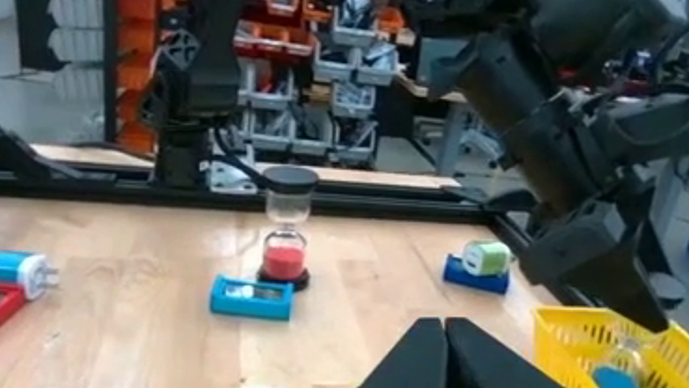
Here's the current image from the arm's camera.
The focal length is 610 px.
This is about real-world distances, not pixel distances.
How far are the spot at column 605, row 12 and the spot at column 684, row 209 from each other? From the spot at column 605, row 12 to the spot at column 684, row 209 it is 3523 mm.
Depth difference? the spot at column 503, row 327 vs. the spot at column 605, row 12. With the spot at column 605, row 12 set to zero depth, the spot at column 503, row 327 sits at 174 mm.
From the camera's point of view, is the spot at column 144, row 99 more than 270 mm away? yes
